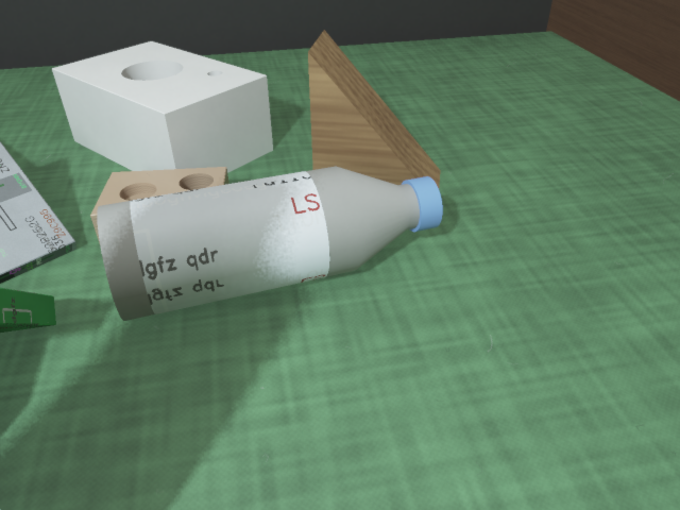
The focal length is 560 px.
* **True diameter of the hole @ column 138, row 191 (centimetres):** 2.2
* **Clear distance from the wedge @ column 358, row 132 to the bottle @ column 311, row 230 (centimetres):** 3.5
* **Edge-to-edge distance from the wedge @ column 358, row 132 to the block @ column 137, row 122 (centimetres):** 4.8
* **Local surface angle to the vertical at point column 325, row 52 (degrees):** 41
